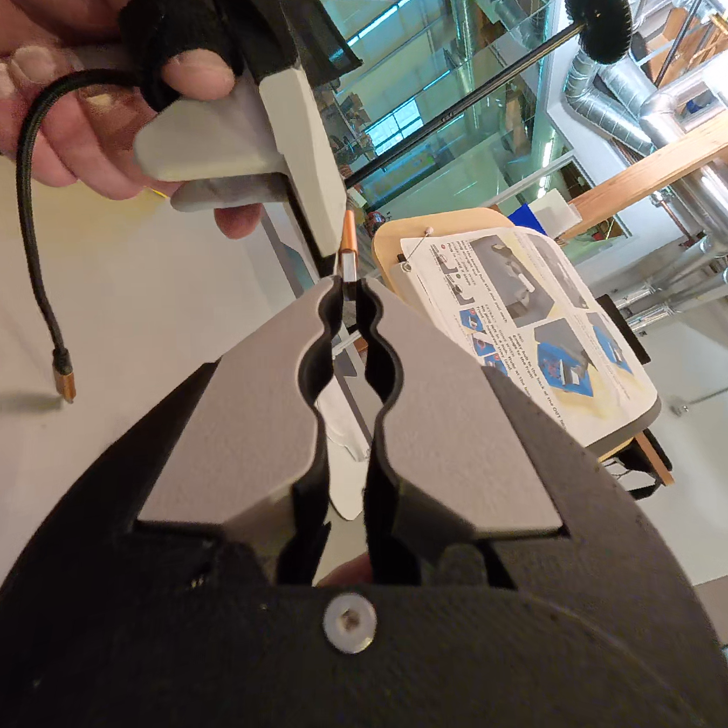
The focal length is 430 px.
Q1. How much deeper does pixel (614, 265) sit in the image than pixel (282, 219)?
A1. 3035 mm

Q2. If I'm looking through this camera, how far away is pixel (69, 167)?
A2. 159 mm

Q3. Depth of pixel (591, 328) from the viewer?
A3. 568 mm

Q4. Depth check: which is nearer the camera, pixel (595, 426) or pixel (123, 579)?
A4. pixel (123, 579)

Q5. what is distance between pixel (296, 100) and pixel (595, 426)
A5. 486 mm

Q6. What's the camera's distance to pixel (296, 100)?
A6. 124 mm

